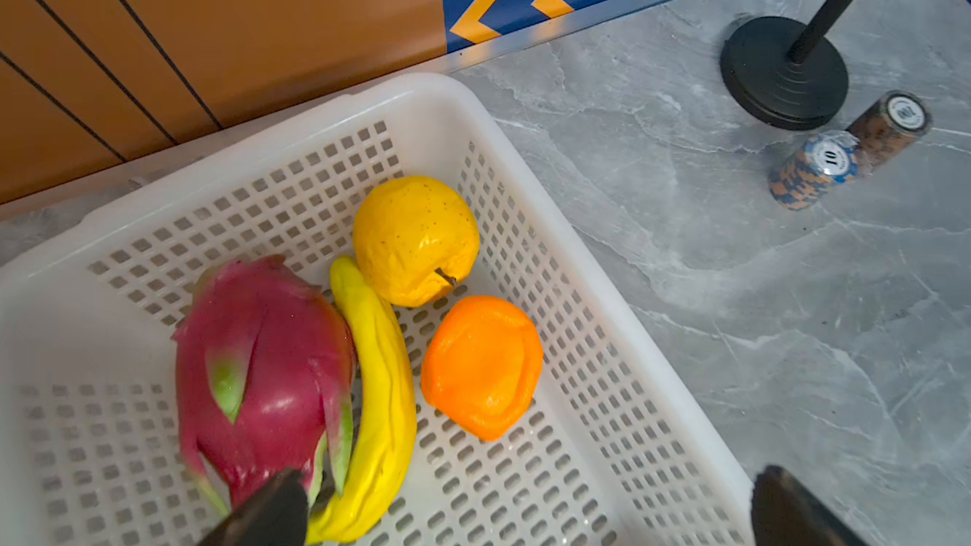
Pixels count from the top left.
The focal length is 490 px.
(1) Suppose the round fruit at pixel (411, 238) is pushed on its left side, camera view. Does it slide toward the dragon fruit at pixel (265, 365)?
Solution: no
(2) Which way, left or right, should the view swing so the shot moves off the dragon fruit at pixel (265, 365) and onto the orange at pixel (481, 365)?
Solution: right
